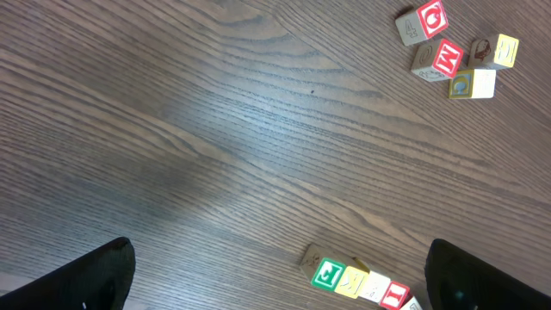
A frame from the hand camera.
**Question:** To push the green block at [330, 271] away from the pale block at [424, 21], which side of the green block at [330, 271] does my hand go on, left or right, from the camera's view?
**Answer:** Right

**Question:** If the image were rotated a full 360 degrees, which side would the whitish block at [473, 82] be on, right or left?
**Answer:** Right

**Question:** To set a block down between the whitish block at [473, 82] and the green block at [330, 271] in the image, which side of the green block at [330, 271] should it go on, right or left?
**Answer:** Right

